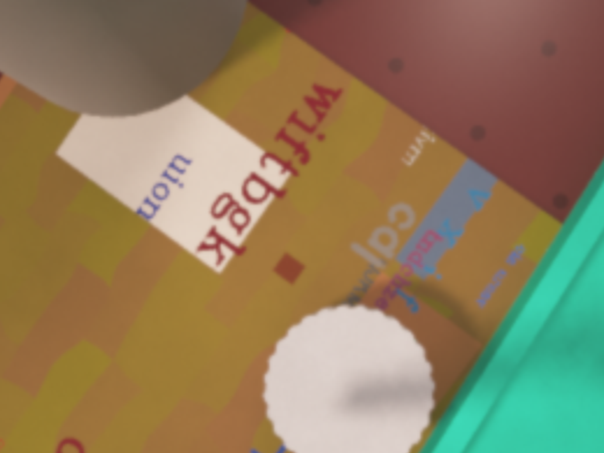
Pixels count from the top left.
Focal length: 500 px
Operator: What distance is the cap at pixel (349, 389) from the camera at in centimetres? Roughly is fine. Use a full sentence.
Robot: The z-distance from the camera to the cap at pixel (349, 389) is 14 cm.
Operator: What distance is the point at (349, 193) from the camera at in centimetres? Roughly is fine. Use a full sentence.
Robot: The z-distance from the camera to the point at (349, 193) is 16 cm.
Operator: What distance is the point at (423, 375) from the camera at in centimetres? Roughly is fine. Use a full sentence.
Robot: The z-distance from the camera to the point at (423, 375) is 13 cm.
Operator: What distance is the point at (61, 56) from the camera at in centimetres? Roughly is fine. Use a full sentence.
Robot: The z-distance from the camera to the point at (61, 56) is 14 cm.
